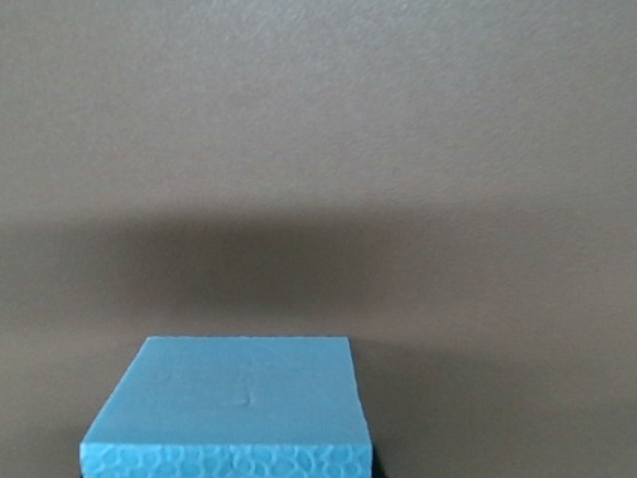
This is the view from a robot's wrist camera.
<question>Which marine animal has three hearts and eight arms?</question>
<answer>The octopus</answer>
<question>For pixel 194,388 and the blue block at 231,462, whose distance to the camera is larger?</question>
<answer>pixel 194,388</answer>
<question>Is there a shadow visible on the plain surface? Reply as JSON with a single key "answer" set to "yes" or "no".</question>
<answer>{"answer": "yes"}</answer>
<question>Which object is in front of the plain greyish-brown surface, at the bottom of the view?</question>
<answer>A light blue block</answer>
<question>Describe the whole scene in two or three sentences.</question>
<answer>A light blue, foam-like block with a flat top and a bumpy front edge sits at the bottom of the view. Behind it is a plain, greyish-brown surface with a soft, dark shadow across it. Nothing else stands out in the scene.</answer>
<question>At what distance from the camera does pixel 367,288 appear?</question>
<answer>about 6.5 inches</answer>
